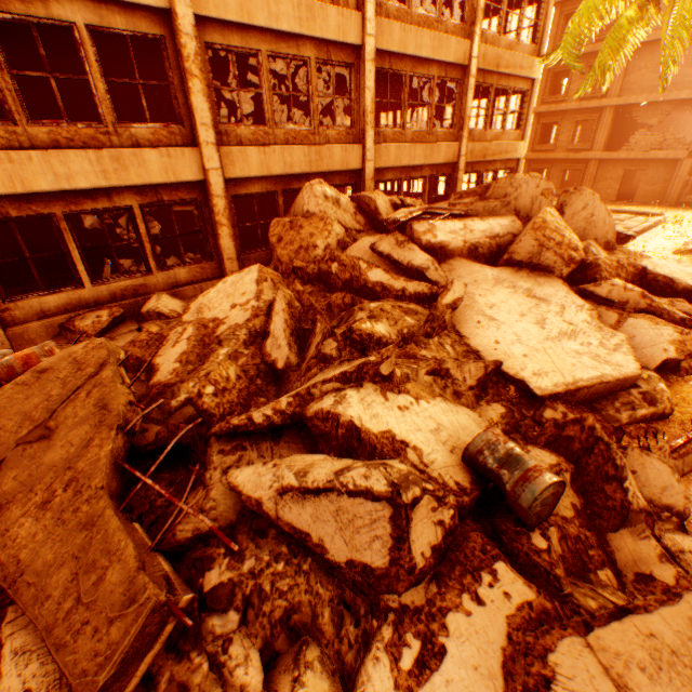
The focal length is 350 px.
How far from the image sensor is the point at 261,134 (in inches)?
344

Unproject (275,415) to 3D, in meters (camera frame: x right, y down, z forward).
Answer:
(-0.79, 0.77, 3.84)

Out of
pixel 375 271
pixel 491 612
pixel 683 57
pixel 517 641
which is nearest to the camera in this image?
pixel 517 641

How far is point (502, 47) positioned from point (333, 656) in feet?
60.0

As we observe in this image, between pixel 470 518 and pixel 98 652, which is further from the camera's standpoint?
pixel 470 518

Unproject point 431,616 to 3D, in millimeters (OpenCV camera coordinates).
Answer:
(707, 2228, 2846)

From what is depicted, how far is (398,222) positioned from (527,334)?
4.29 m

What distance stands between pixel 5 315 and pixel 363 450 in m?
7.98

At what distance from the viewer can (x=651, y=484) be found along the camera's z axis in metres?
4.39

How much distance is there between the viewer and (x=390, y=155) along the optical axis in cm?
1143

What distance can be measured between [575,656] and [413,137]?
13.4m

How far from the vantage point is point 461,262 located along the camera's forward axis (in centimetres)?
800

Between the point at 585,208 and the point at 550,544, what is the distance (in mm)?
10347

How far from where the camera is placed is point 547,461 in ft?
13.1

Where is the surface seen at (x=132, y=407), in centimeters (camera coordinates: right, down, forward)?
(-233, 67, 377)

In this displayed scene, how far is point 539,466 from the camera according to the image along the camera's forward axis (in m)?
3.35

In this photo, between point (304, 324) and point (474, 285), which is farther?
point (474, 285)

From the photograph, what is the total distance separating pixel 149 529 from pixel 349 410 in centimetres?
251

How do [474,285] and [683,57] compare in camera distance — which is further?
[683,57]

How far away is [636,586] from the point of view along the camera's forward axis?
3.42 m

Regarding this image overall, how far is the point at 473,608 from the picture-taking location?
2.85m

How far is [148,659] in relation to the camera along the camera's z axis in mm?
2395

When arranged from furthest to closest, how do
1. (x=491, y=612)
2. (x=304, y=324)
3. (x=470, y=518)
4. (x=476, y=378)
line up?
(x=304, y=324), (x=476, y=378), (x=470, y=518), (x=491, y=612)
